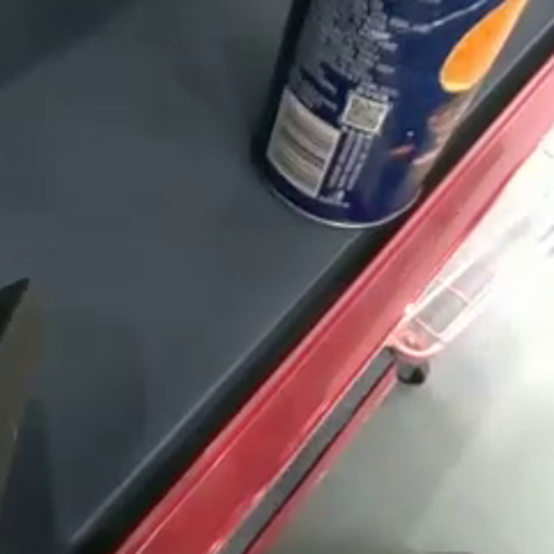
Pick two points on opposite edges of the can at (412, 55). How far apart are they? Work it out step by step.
Physical span ≈ 5.9 cm
Edges: (297, 1), (476, 85)
Span in pixels = sqrt((476 - 297)^2 + (85 - 1)^2) = 198 px
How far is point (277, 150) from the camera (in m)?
0.263
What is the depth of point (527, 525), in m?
1.281
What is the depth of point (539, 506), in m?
1.302
